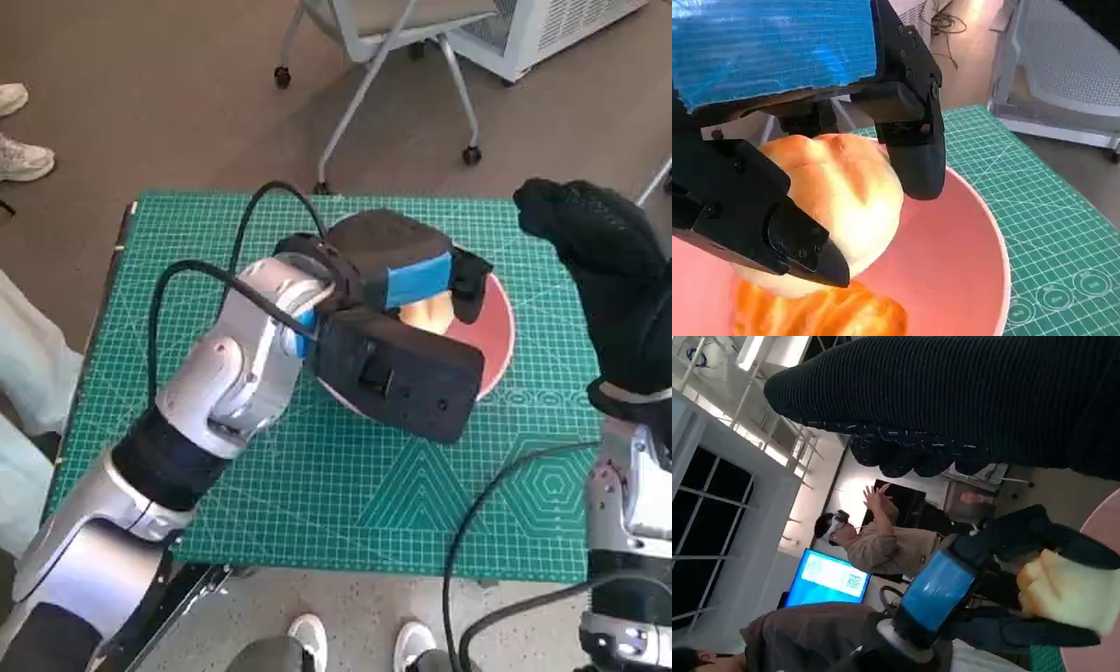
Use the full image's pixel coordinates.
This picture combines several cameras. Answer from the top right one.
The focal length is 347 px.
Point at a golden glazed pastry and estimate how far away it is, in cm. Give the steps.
Position in the image: (822, 320)
Opposite edges: (734, 312), (905, 312)
Size in pixels = 905 - 734 = 171 px
True size ≈ 10.1 cm
Distance from the camera = focal length · true size / size in pixels = 347 · 10.1 / 171 = 20.5 cm
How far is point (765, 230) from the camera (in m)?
0.085
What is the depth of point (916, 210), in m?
0.268
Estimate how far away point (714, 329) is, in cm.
19.6
